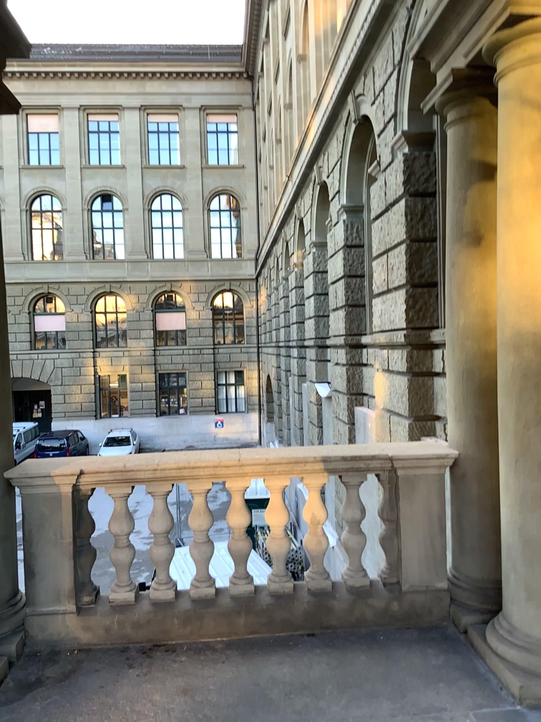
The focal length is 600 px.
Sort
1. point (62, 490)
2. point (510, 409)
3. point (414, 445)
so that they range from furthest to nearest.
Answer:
point (414, 445), point (62, 490), point (510, 409)

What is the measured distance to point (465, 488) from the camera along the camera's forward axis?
3562 mm

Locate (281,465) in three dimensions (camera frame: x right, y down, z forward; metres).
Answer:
(0.07, 0.64, 3.39)

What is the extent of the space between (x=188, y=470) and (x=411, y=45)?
9.59 ft

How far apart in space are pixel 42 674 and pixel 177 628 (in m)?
0.70

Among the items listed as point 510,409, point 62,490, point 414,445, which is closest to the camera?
point 510,409

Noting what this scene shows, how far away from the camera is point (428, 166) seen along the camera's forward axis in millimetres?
3602

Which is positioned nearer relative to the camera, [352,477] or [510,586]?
[510,586]

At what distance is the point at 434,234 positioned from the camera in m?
3.59

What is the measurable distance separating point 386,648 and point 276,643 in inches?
23.2

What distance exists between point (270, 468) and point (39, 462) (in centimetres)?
132

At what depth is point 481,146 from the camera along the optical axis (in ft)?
11.2

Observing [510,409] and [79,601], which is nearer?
[510,409]

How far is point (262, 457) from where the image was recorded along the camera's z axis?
132 inches

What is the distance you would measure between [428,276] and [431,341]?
0.39 meters

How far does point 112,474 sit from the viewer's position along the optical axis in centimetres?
332

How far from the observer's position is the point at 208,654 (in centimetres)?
317

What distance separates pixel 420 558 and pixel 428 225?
6.45 feet

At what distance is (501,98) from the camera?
112 inches

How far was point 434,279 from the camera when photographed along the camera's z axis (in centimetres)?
361

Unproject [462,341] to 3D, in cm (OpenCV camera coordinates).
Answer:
(115, -7, 357)

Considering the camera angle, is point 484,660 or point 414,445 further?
point 414,445

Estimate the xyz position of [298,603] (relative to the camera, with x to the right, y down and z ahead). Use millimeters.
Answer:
(167, 1429, 3416)
